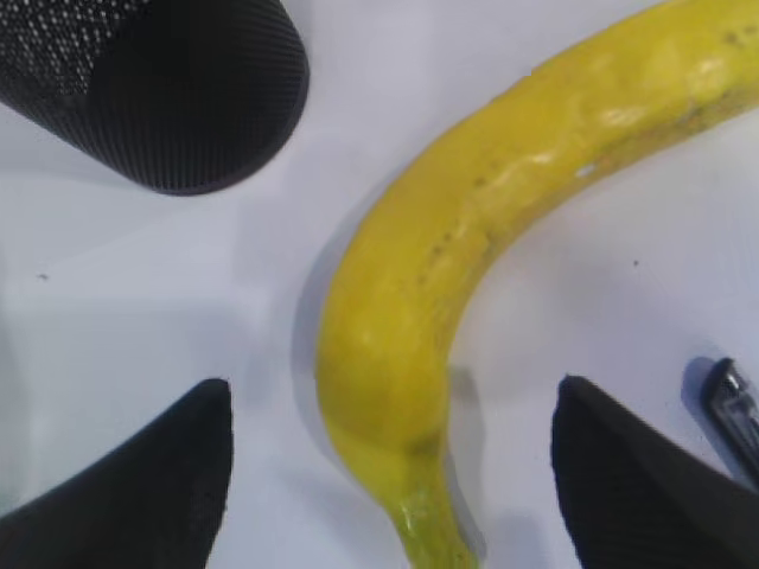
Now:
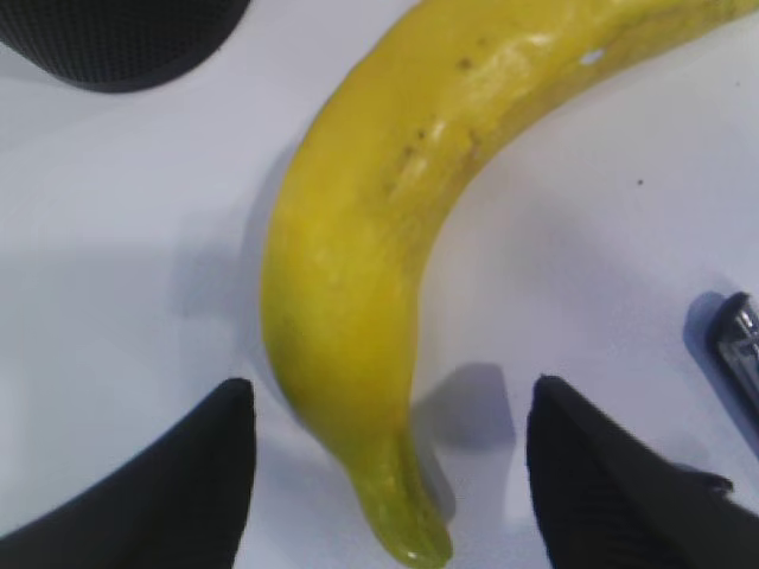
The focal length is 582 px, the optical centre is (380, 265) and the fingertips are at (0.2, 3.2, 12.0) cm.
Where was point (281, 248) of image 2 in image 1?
[333, 331]
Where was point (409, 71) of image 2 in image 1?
[436, 188]
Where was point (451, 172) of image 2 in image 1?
[473, 264]
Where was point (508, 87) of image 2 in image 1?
[516, 197]
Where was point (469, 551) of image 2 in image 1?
out of view
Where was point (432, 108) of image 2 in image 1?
[455, 216]
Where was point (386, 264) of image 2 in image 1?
[420, 342]
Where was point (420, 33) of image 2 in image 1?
[443, 158]
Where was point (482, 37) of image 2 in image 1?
[493, 161]
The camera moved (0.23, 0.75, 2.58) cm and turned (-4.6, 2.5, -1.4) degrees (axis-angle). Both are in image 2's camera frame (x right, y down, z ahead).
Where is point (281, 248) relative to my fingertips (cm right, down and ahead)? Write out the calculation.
In image 1: (333, 331)
Lens distortion: small
Corrected for the turn = (333, 331) rotated by (4.6, -2.5, 1.4) degrees = (307, 283)
Disparity in y = 283 − 248 = 35 px
Pixels from centre = 283 − 265 = 18 px
Depth = (focal length × move down − pixels from centre × move ahead) ÷ disparity = (582 × 0.75 − 18 × 2.58) ÷ 35 = (436.5 − 46.44) ÷ 35 = 390.06 ÷ 35 = 11.1 cm
Right of the camera = (x − centre x) × depth ÷ focal length = (281 − 380) × 11.1 ÷ 582 = -1.9 cm
Down from the camera = (y − centre y) × depth ÷ focal length = (248 − 265) × 11.1 ÷ 582 = -0.3 cm
From the fingertips = (right, down, depth) − fingertips = (-1.9, -0.3, 11.1) − (0.2, 3.2, 12.0) = (-2.1, -3.5, -0.9) cm
Would the fingertips close on that exact spot? no
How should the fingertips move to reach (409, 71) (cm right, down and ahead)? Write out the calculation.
In image 1: (436, 188)
Lens distortion: small
Corrected for the turn = (436, 188) rotated by (4.6, -2.5, 1.4) degrees = (414, 141)
Disparity in y = 141 − 71 = 70 px
Pixels from centre = 141 − 265 = -124 px
Depth = (focal length × move down − pixels from centre × move ahead) ÷ disparity = (582 × 0.75 − (-124) × 2.58) ÷ 70 = (436.5 − (-319.92)) ÷ 70 = 756.42 ÷ 70 = 10.8 cm
Right of the camera = (x − centre x) × depth ÷ focal length = (409 − 380) × 10.8 ÷ 582 = 0.5 cm
Down from the camera = (y − centre y) × depth ÷ focal length = (71 − 265) × 10.8 ÷ 582 = -3.6 cm
From the fingertips = (right, down, depth) − fingertips = (0.5, -3.6, 10.8) − (0.2, 3.2, 12.0) = (0.3, -6.8, -1.2) cm
Would the fingertips close on that exact spot? no
